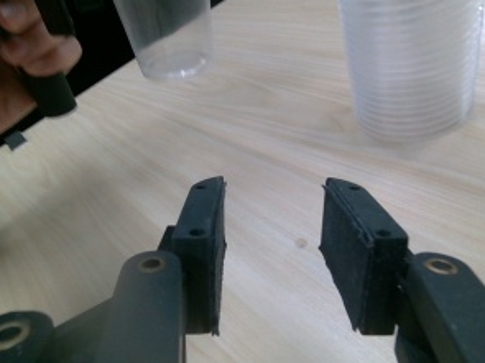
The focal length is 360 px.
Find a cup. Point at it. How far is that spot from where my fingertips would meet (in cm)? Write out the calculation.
Where the fingertips would meet: pixel (270, 212), depth ≈ 11.2 cm
Cup: pixel (165, 13), depth ≈ 18.9 cm
Forward = object depth - fingertip depth = 18.9 - 11.2 = 7.7 cm
Right of the fingertips ≈ -5.0 cm
Down from the fingertips ≈ -10.0 cm
Total distance = √(forward² + right² + down²) = √(7.7² + (-5.0)² + (-10.0)²) = 13.6 cm
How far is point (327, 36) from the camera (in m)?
0.348
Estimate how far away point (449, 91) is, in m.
0.191
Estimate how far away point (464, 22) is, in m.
0.170
